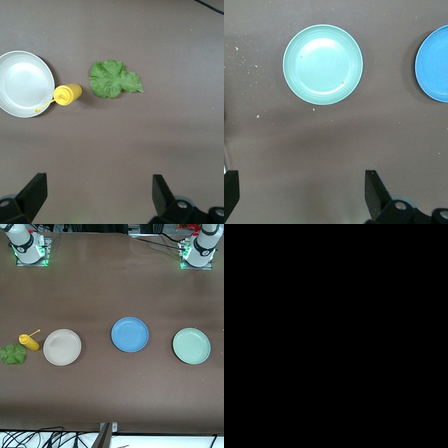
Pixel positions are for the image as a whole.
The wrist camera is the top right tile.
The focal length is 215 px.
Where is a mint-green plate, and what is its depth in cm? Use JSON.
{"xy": [322, 64], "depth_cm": 54.6}
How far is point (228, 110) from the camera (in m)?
0.57
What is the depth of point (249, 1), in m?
0.52
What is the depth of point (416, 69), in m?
0.54
